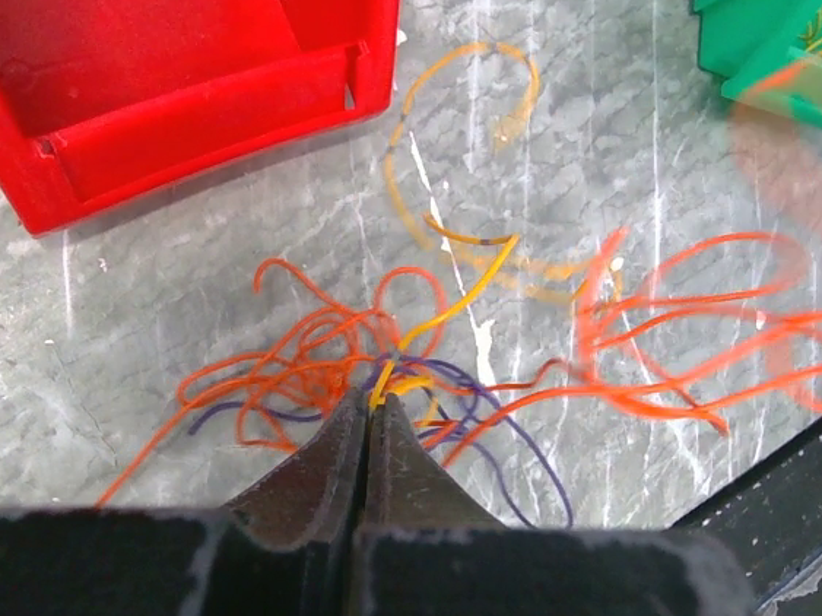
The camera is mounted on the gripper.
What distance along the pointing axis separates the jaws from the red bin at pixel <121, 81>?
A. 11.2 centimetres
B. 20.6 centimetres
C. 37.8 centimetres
A
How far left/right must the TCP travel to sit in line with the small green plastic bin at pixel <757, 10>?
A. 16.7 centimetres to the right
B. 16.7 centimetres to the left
A
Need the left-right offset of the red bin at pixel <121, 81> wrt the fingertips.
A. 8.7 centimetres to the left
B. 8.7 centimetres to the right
A
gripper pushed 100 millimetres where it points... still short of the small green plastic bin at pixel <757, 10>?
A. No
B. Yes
B
